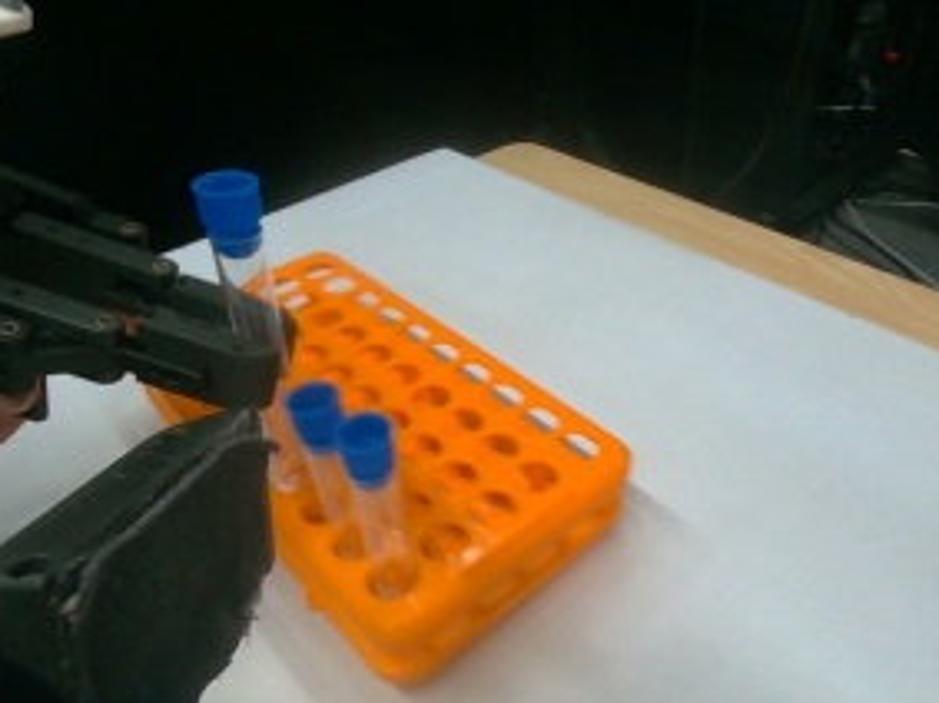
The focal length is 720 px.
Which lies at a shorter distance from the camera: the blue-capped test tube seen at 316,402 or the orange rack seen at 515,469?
the blue-capped test tube
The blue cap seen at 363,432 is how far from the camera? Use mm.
207 millimeters
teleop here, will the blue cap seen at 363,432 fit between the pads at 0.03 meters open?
yes
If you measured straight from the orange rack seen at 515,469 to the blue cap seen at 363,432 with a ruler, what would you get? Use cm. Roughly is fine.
9 centimeters
